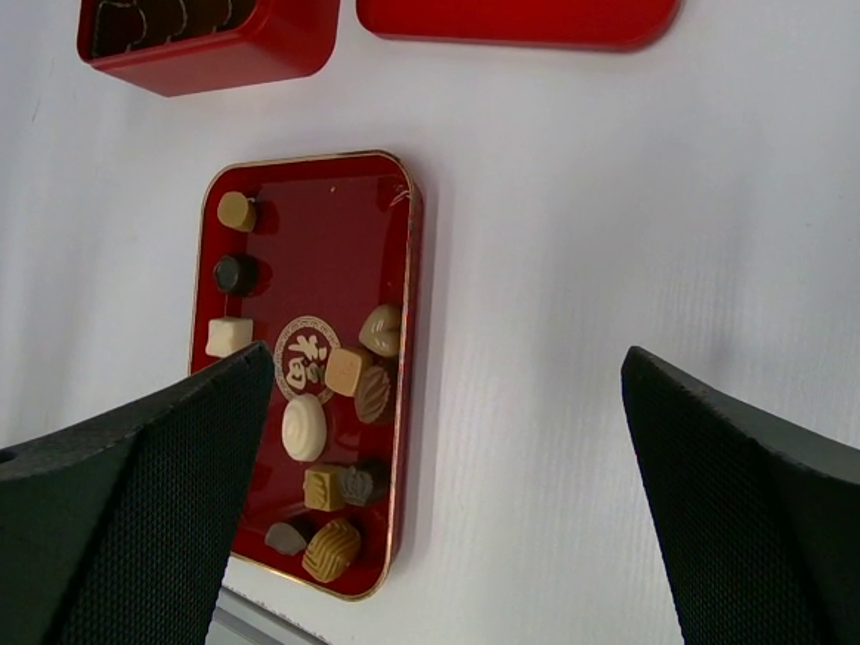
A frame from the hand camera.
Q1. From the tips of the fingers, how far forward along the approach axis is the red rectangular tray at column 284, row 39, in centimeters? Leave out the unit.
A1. 24.1

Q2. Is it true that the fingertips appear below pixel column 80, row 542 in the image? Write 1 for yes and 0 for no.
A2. 0

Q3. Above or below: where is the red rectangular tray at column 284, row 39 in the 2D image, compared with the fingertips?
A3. above

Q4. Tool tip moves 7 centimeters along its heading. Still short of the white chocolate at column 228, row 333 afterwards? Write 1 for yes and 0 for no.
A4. 1

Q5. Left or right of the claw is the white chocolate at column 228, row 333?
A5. left

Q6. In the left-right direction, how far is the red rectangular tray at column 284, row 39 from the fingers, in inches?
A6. left 3.8

